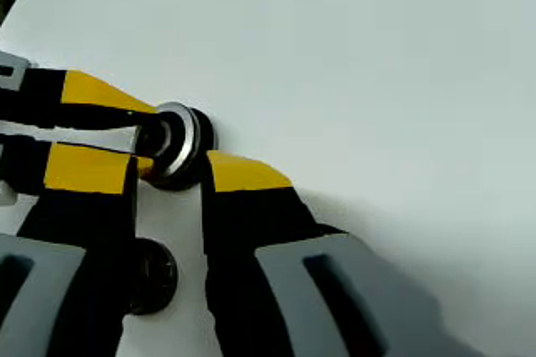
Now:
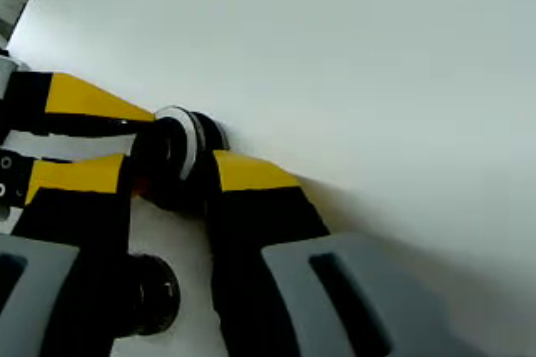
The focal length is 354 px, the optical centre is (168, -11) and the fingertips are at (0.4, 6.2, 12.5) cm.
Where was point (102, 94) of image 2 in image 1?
[111, 89]
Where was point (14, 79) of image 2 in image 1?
[28, 74]
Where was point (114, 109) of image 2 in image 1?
[122, 102]
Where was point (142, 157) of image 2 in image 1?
[144, 145]
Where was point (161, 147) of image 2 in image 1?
[160, 136]
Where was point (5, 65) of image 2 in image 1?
[19, 62]
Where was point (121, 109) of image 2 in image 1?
[127, 102]
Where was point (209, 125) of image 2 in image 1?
[205, 121]
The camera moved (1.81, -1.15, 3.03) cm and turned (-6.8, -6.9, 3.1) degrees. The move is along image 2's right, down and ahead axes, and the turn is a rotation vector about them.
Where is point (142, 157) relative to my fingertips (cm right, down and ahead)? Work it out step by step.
Same point in image 1: (144, 145)
Lens distortion: noticeable, but triangulation still works here
Without the rotation = (144, 145) rotated by (6.8, 6.9, -3.1) degrees = (194, 97)
Parallax in y = 97 - 157 = -60 px
Pixels from centre = 97 - (-11) = 108 px
Depth = (focal length * move down - pixels from centre * move ahead) / parallax = (354 * (-1.15) - 108 * 3.03) / (-60) = (-407.1 - 327.24) / (-60) = -734.34 / (-60) = 12.2 cm
Right of the camera: about -1.0 cm
Down from the camera: about 6.3 cm
Offset = (right, down, depth) - fingertips = (-1.0, 6.3, 12.2) - (0.4, 6.2, 12.5) = (-1.4, 0.1, -0.3) cm
Between the fingers? yes
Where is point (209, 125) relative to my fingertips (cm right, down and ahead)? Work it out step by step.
Same point in image 1: (205, 121)
Lens distortion: small
Without the rotation = (205, 121) rotated by (6.8, 6.9, -3.1) degrees = (253, 74)
Parallax in y = 74 - 125 = -51 px
Pixels from centre = 74 - (-11) = 85 px
Depth = (focal length * move down - pixels from centre * move ahead) / parallax = (354 * (-1.15) - 85 * 3.03) / (-51) = (-407.1 - 257.55) / (-51) = -664.65 / (-51) = 13.0 cm
Right of the camera: about 1.6 cm
Down from the camera: about 5.3 cm
Offset = (right, down, depth) - fingertips = (1.6, 5.3, 13.0) - (0.4, 6.2, 12.5) = (1.2, -0.9, 0.5) cm
Between the fingers? yes
